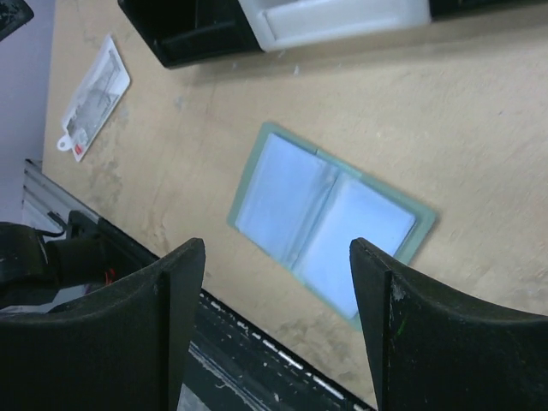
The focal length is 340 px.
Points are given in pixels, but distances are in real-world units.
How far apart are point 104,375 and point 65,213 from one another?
0.561 m

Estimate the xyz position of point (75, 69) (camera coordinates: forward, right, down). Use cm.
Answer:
(49.1, -30.1, -20.7)

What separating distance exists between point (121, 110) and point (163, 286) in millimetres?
400

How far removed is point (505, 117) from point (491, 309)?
0.168 metres

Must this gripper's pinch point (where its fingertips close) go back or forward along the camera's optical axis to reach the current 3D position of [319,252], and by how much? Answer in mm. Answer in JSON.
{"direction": "forward", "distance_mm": 118}

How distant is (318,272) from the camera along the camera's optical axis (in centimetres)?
26.9

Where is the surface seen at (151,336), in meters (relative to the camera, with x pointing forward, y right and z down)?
(0.089, -0.034, 0.034)

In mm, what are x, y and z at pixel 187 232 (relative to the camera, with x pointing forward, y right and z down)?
(367, -101, 24)

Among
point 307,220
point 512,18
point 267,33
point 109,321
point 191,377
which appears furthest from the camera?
point 191,377

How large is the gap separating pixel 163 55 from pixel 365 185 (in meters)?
0.220

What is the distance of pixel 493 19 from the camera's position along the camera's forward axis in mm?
196

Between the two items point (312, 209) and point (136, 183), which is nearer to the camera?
point (312, 209)

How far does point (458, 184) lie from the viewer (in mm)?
211

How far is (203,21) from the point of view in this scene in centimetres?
32.4

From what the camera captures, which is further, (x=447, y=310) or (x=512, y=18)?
(x=512, y=18)

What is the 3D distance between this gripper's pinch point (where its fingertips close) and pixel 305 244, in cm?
12.7

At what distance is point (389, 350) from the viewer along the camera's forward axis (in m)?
0.098

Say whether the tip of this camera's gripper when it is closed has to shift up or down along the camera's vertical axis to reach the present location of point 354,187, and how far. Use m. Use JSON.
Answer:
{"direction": "up", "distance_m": 0.032}

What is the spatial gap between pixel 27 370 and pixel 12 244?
1.264 ft

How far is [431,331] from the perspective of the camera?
7.1 centimetres

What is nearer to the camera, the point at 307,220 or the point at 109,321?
the point at 109,321

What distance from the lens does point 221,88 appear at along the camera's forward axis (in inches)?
12.75

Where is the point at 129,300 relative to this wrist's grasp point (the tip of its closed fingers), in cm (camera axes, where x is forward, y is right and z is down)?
(-6.8, -3.5, 0.6)

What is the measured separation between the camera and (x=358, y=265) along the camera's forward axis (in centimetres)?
13.7

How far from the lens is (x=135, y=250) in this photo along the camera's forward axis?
1.383ft

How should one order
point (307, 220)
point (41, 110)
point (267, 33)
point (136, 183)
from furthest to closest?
point (41, 110) → point (136, 183) → point (307, 220) → point (267, 33)

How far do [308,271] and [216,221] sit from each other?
0.380ft
